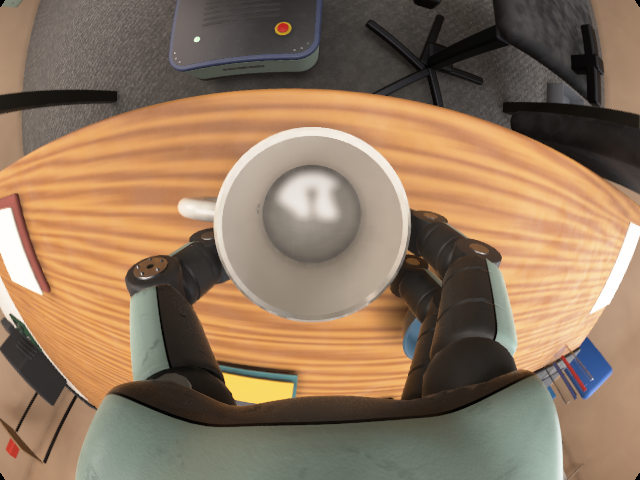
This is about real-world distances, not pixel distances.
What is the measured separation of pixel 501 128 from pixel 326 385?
417 mm

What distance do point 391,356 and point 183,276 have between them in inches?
12.05

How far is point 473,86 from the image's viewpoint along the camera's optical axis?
0.757 metres

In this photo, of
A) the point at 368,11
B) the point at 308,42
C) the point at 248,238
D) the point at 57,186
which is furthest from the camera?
the point at 368,11

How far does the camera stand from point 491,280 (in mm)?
65

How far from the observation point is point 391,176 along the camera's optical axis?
99 millimetres

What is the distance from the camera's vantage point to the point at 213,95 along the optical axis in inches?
6.31

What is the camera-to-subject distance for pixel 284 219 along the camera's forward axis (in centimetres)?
18.5

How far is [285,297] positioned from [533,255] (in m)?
0.338

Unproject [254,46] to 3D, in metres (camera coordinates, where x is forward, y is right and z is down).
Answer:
(0.508, -0.188, -0.555)

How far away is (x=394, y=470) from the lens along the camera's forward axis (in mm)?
17

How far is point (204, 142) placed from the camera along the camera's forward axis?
0.177 meters

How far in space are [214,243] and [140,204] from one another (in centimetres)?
16.2

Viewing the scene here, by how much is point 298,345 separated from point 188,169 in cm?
23.9

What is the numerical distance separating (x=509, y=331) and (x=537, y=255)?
0.325 metres

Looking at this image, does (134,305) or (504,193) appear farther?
(504,193)

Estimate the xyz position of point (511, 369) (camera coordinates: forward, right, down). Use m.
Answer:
(0.035, 0.042, 0.028)

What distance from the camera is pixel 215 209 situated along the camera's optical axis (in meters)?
0.099

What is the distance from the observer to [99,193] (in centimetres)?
18.7

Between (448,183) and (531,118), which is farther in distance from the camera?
(531,118)

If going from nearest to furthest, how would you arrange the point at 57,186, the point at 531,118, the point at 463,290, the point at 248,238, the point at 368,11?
the point at 463,290 → the point at 248,238 → the point at 57,186 → the point at 531,118 → the point at 368,11

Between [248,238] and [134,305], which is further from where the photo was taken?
[248,238]

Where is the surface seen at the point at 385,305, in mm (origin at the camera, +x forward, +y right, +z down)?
(258, 75, 75)
